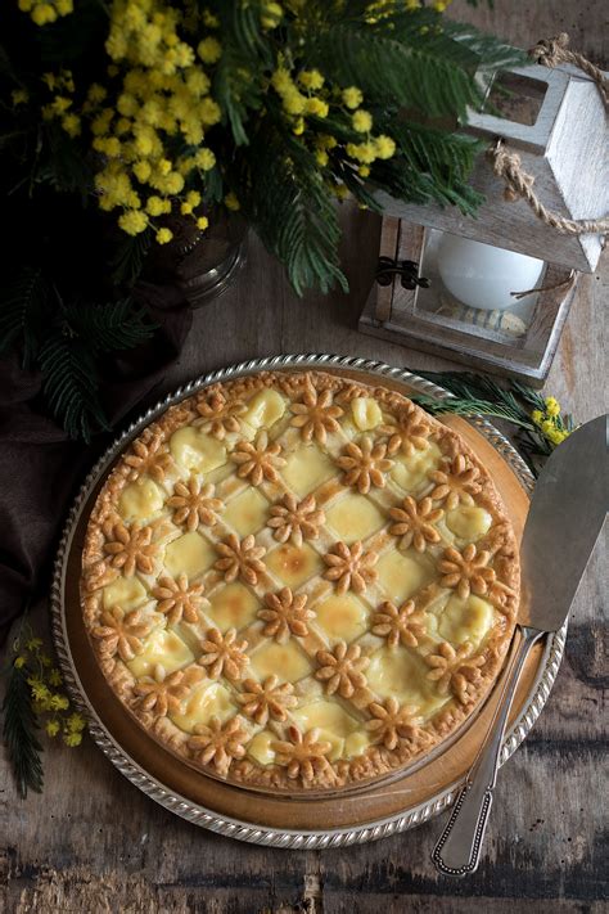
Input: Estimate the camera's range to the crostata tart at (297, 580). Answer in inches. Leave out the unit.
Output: 38.1
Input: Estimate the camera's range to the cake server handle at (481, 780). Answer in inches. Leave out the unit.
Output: 37.0
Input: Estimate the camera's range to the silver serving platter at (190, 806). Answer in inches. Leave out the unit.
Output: 37.5
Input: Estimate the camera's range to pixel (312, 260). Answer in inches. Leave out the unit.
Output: 34.0
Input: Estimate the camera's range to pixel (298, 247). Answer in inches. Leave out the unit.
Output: 33.8
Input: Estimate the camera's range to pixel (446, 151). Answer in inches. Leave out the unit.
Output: 33.8
